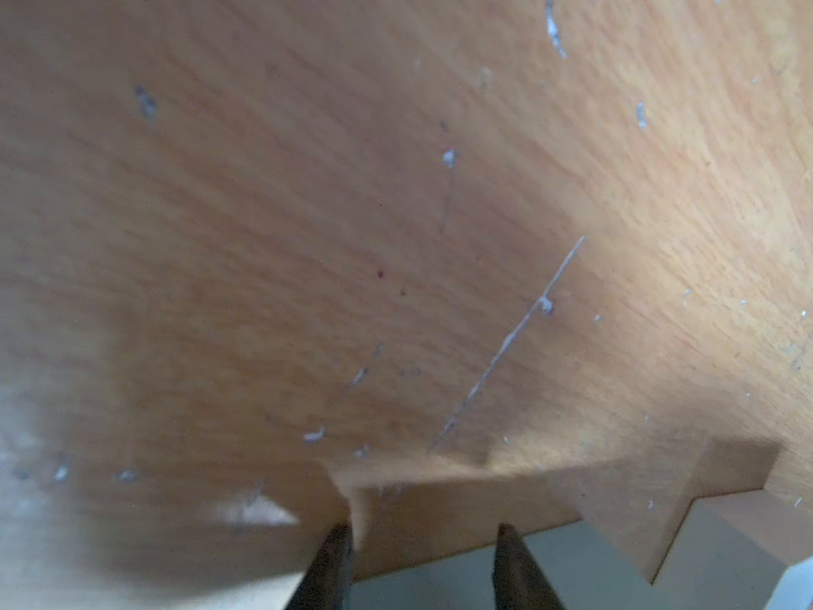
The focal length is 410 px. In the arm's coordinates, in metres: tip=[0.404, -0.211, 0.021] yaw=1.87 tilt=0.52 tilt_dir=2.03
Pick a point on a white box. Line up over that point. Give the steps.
White box: pixel (751, 557)
Going straight down, the gripper lands at: (391, 514)
Error right in the picture: about 0.147 m
Error up in the picture: about -0.069 m
Picture right, in the arm's axes = (cos(yaw), sin(yaw)) = (cos(1.87), sin(1.87)) = (-0.295, 0.956)
Picture up, in the arm's axes = (-sin(yaw), cos(yaw)) = (-0.956, -0.295)
Move = error right * picture right + error up * picture up = 0.147 * (-0.295, 0.956) + (-0.069) * (-0.956, -0.295) = (0.023, 0.161) m
Target = tip + move = (0.404, -0.211) + (0.023, 0.161) = (0.427, -0.050) m
Distance to move = sqrt(0.023^2 + 0.161^2) = 0.163 m
Lined up to begin with (within 0.02 m)? 0.163 >= 0.02, so no
